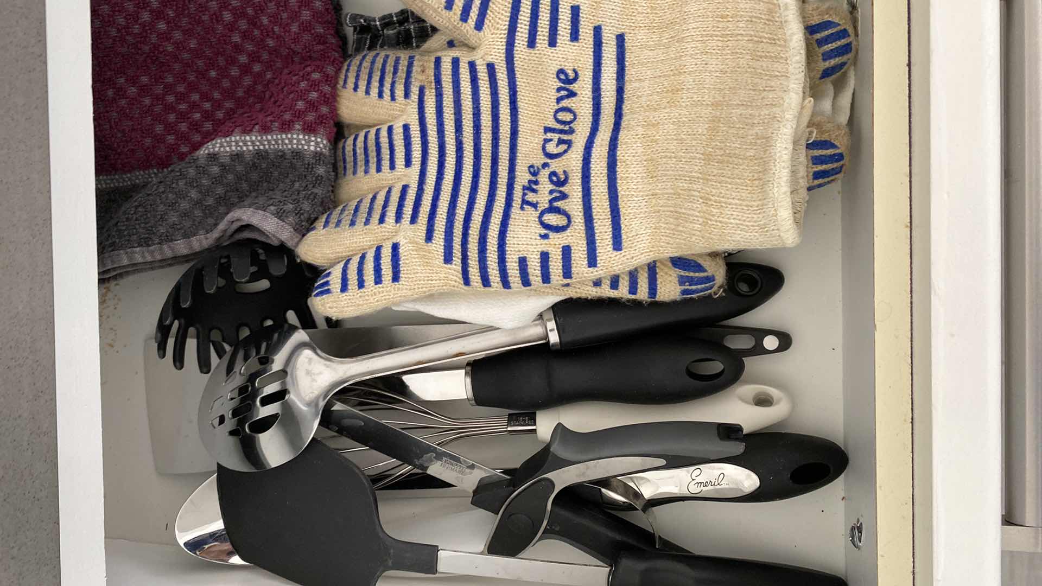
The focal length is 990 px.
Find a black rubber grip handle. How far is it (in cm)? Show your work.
Pixel: (605, 374)
Endpoints: (472, 383), (743, 364)
Span in pixels = √((743 - 472)² + (383 - 364)²) = 272 px
True span ≈ 14.8 cm
Distance from the camera = focal length · true span / span in pixels = 990 · 14.8 / 272 = 53.9 cm
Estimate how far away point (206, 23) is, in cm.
57.4
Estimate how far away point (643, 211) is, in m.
0.508
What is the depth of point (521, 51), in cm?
52.5
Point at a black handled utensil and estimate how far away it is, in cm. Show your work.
Pixel: (364, 551)
Endpoints: (223, 509), (843, 582)
Span in pixels = √((843 - 223)² + (582 - 509)²) = 624 px
True span ≈ 34.5 cm
Distance from the camera = focal length · true span / span in pixels = 990 · 34.5 / 624 = 54.7 cm
